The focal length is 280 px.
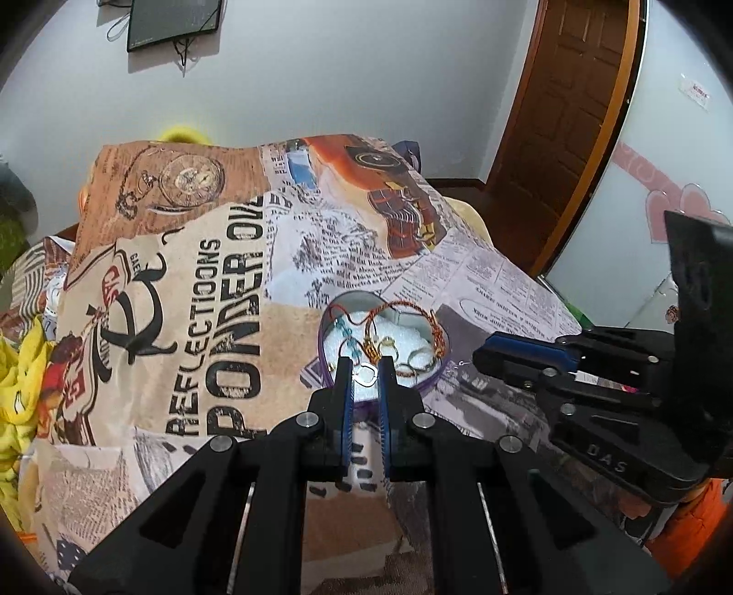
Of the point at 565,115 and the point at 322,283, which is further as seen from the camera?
the point at 565,115

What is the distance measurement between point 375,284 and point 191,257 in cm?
19.3

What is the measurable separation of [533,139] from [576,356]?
2032mm

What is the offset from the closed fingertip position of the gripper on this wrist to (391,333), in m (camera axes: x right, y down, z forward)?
(0.019, -0.004, 0.093)

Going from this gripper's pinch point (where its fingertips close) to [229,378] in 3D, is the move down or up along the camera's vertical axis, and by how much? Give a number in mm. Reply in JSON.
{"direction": "down", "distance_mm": 24}

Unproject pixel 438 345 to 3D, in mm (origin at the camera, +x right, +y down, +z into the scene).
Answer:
(55, 39, 211)

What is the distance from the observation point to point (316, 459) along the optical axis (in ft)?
0.221

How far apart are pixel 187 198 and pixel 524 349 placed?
1.679 feet

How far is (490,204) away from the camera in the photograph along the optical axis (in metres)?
1.923

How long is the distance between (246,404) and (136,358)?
0.325 feet

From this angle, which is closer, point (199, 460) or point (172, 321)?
point (199, 460)

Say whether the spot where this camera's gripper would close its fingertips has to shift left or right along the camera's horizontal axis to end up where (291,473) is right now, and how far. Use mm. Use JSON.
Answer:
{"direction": "left", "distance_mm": 18}

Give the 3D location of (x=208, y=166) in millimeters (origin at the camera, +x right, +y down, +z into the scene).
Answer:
(-298, -241, 430)

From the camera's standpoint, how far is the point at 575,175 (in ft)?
4.239

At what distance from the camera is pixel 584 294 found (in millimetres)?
988

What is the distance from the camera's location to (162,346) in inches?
6.97

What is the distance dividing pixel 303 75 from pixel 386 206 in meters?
1.044

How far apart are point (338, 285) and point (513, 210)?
202.3 centimetres

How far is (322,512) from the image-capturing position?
0.122 m

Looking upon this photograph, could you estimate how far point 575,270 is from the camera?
3.308ft

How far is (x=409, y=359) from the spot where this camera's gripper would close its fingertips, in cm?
8.2

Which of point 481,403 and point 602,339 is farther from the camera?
point 481,403

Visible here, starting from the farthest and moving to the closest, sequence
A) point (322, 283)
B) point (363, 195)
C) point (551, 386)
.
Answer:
1. point (363, 195)
2. point (322, 283)
3. point (551, 386)

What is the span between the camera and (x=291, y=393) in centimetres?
19.1

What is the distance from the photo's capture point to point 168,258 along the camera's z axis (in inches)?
9.04

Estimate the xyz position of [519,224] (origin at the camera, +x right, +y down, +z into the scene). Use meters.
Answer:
(1.104, -0.514, 1.793)

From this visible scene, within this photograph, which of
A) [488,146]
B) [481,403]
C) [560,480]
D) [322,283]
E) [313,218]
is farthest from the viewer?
[488,146]
